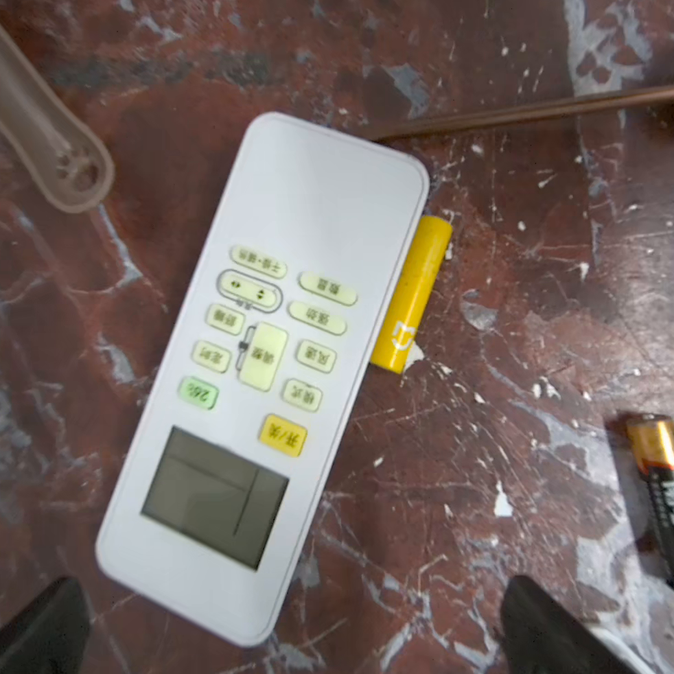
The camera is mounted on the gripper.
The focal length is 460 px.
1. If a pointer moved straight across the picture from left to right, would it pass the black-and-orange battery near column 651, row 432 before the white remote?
no
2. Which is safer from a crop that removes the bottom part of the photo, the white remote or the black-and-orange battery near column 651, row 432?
the white remote
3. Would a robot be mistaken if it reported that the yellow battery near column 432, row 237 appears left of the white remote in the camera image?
yes
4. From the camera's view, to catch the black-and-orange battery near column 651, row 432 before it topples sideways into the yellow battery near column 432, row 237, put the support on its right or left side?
left
